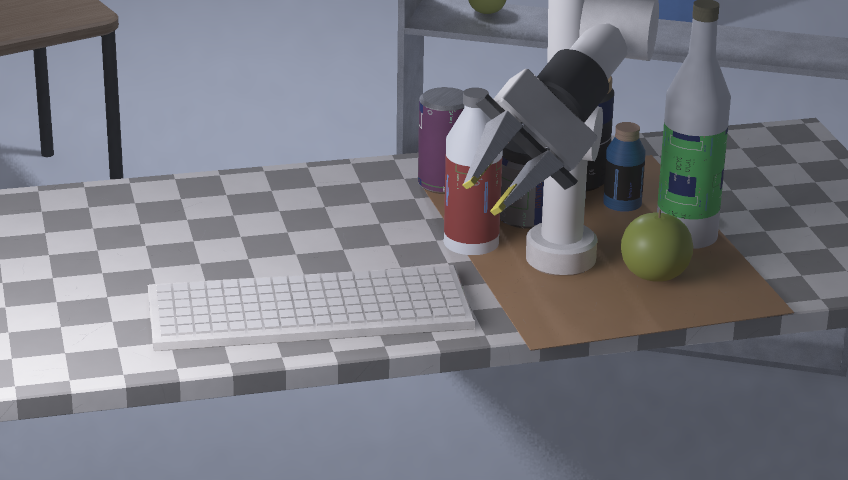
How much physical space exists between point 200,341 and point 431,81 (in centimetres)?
278.1

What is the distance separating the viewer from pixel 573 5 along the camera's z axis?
224.9 cm

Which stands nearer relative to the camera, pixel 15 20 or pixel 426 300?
pixel 426 300

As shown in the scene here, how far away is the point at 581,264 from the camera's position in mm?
2417

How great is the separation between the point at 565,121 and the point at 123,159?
2.69 metres

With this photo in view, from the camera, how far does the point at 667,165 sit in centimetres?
245.5

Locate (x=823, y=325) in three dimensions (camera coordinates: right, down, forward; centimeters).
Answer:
(46.1, 9.9, 237.5)

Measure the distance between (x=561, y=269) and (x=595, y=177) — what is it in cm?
23.3

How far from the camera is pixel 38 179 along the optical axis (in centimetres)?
447.8

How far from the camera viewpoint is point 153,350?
225.5 cm

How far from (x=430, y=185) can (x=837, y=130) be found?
237.9cm

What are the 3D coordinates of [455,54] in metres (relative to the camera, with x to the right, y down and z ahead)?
(0.079, -0.462, 5.134)

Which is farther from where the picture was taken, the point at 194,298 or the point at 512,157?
the point at 512,157

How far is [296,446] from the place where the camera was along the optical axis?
357.8 centimetres

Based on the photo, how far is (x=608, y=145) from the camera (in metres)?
2.61

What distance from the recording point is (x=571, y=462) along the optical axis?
11.645ft

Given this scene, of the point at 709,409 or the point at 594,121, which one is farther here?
the point at 709,409

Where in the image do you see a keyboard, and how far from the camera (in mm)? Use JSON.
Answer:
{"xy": [307, 307], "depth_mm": 2316}
